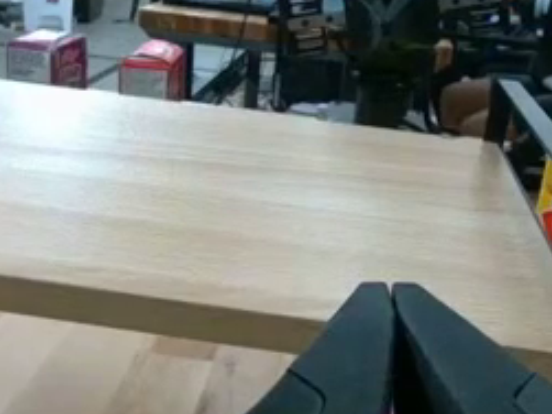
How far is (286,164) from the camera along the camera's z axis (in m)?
0.306

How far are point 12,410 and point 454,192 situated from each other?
0.249m

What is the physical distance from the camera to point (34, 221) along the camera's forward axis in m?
0.230

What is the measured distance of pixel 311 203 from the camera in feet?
0.859

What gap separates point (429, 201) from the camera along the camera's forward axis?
10.78 inches

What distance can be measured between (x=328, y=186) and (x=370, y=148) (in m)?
0.063

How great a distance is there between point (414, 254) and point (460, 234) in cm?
2.6

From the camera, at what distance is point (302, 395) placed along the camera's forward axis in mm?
69

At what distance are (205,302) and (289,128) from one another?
180 mm

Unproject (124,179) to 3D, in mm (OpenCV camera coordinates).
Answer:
(-56, -10, 272)

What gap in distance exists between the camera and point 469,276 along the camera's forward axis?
0.215 meters

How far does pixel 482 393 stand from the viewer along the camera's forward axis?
6.9cm

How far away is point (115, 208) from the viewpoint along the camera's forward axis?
0.809 feet

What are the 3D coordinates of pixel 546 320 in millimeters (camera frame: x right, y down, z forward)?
(75, 31, 192)

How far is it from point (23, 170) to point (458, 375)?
229 millimetres

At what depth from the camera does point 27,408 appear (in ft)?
1.234

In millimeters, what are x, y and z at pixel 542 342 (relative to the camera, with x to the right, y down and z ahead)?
(69, 35, 181)

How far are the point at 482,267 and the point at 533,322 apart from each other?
33 millimetres
